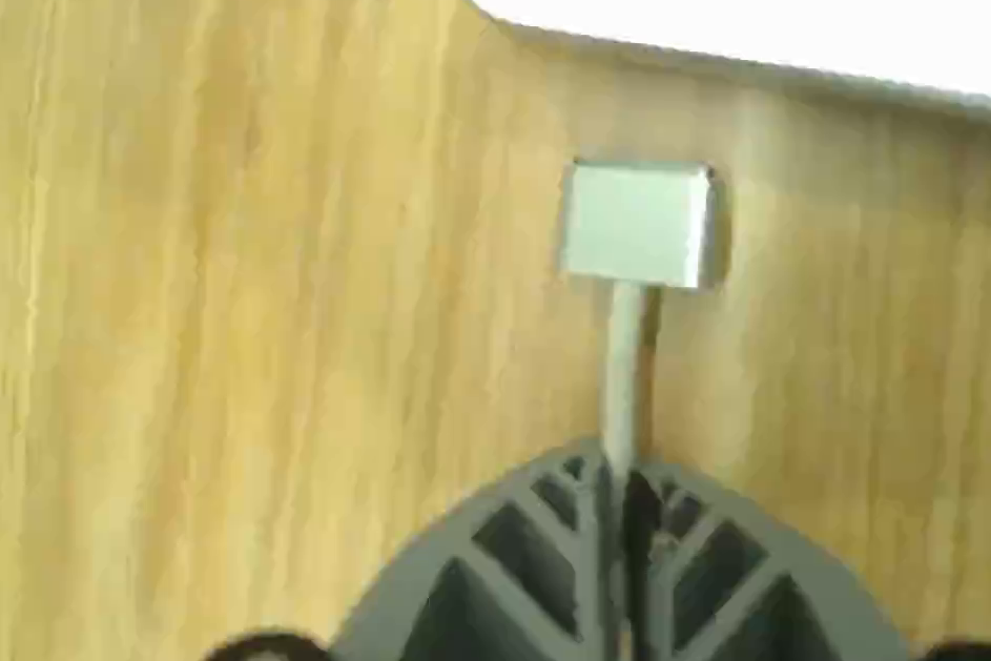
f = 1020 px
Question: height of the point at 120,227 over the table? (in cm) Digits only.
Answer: 0.0

